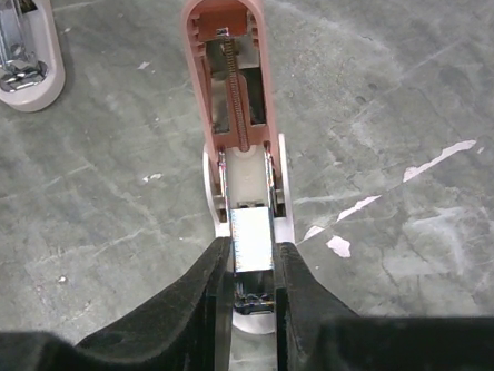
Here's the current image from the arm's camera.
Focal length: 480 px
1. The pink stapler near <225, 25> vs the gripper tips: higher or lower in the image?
Higher.
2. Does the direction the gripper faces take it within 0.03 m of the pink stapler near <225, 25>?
No.
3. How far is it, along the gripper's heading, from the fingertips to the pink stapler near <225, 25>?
~3.0 cm.
